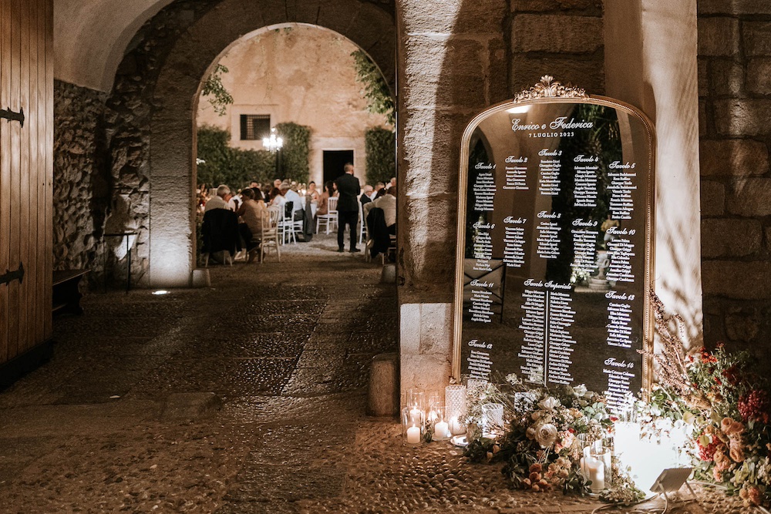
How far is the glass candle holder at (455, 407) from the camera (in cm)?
303.5
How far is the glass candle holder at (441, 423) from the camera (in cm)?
303.3
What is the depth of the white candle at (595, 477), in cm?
247.9
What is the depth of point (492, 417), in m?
2.902
